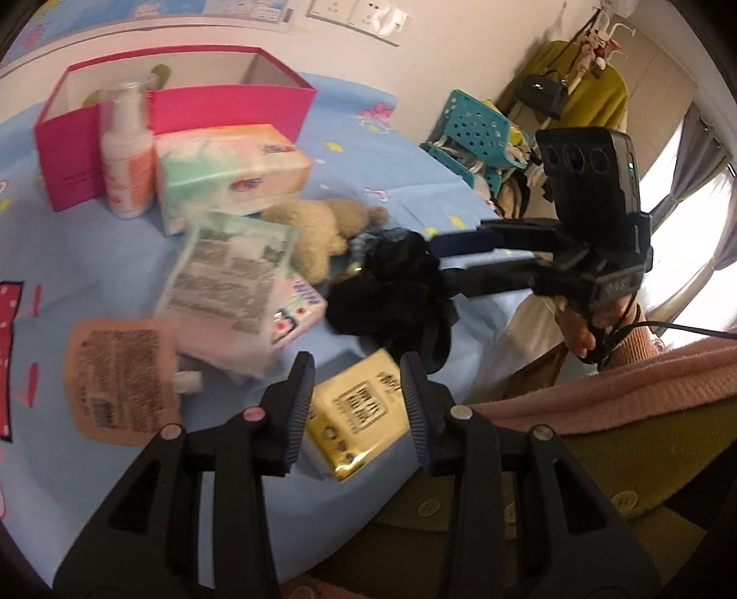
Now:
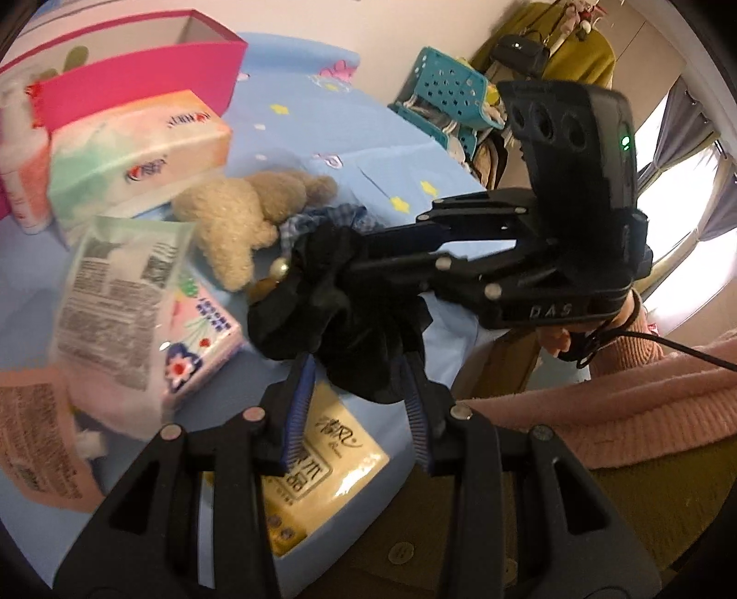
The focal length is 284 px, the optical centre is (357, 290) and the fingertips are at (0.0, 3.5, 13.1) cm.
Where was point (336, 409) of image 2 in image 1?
[391, 367]
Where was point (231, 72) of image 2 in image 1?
[301, 113]
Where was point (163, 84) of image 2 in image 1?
[250, 116]
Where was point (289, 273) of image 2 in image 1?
[362, 271]
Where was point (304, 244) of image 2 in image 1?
[373, 252]
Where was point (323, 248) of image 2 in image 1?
[385, 257]
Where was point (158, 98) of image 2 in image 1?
[247, 127]
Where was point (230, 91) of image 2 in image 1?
[298, 128]
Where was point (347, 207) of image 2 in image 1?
[399, 230]
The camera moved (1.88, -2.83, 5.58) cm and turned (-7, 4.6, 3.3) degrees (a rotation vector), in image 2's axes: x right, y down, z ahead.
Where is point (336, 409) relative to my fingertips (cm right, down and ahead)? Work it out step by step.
In image 1: (391, 367)
Lens distortion: small
Corrected for the turn = (391, 367) rotated by (7, -4.6, -3.3) degrees = (371, 329)
Parallax in y = 329 − 409 = -80 px
Pixels from centre = 329 − 290 = 39 px
Depth = (focal length × move down − pixels from centre × move ahead) ÷ parallax = (284 × (-2.83) − 39 × 5.58) ÷ (-80) = (-803.72 − 217.62) ÷ (-80) = -1021.34 ÷ (-80) = 12.8 cm
Right of the camera ≈ -1.0 cm
Down from the camera ≈ 5.7 cm
Offset = (right, down, depth) − fingertips = (-1.0, 5.7, 12.8) − (0.0, 3.5, 13.1) = (-1.0, 2.2, -0.3) cm
Between the fingers? no
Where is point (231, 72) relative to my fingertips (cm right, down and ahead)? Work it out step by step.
In image 1: (301, 113)
Lens distortion: too large to triangulate
Estimated depth ≈ 17.6 cm
Right of the camera ≈ -11.1 cm
Down from the camera ≈ -19.2 cm
Offset = (right, down, depth) − fingertips = (-11.1, -19.2, 17.6) − (0.0, 3.5, 13.1) = (-11.1, -22.7, 4.5) cm
Between the fingers? no
